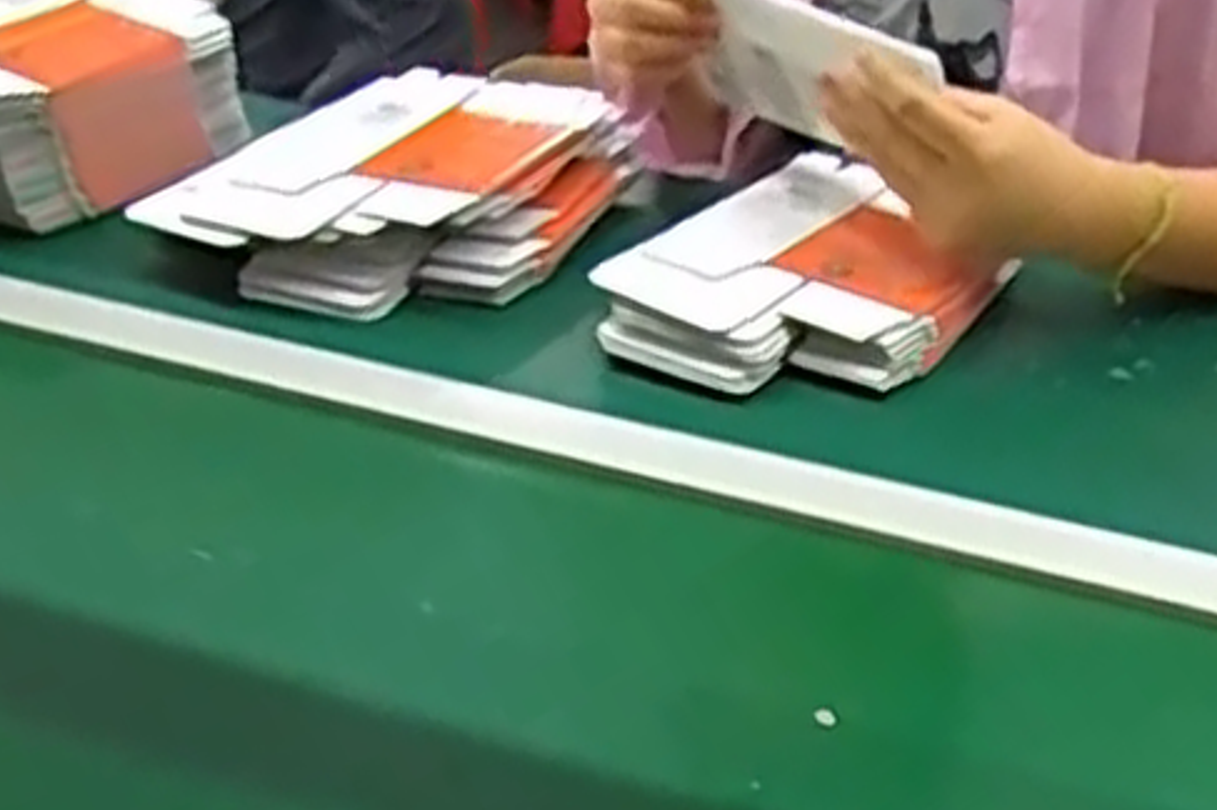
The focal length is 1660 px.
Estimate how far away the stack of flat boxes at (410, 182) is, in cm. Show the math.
Opposite edges: (131, 223), (631, 162)
Actual span ≈ 27.7 cm
Apparent span = √((631 - 131)² + (223 - 162)²) = 504 px
Distance from the camera = focal length × actual span / apparent span = 1660 × 27.7 / 504 = 91.2 cm
